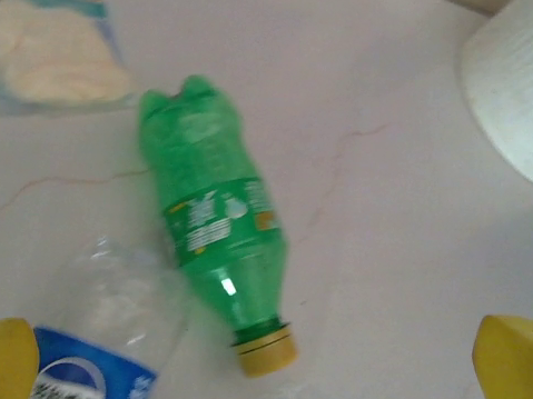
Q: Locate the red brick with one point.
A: There isn't a red brick in this view.
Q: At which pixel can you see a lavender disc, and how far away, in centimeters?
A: I don't see any lavender disc in this image.
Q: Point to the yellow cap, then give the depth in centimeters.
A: (267,351), 21 cm
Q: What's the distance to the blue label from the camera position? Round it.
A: 16 cm.
